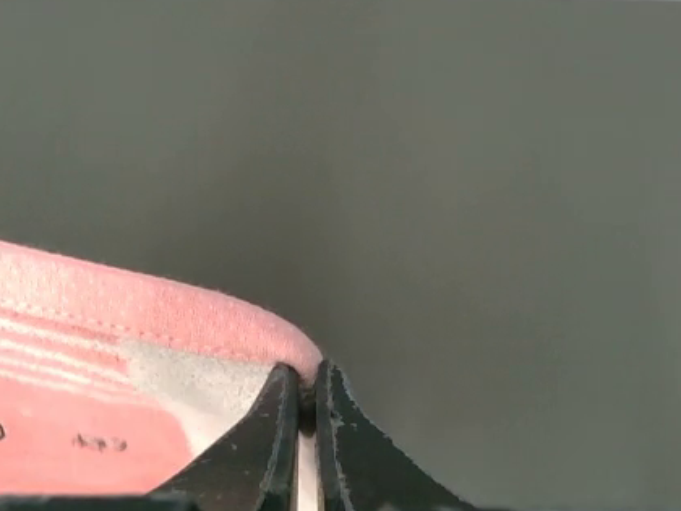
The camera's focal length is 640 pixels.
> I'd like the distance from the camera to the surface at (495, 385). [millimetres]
approximately 329 millimetres
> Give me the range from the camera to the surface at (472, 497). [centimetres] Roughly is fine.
approximately 31 centimetres
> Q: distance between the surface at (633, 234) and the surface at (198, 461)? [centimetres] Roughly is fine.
approximately 32 centimetres
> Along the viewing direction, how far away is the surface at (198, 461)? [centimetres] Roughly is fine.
approximately 9 centimetres
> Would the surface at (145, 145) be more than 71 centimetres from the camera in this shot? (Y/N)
N
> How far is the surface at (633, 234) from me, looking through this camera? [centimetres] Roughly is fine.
approximately 35 centimetres
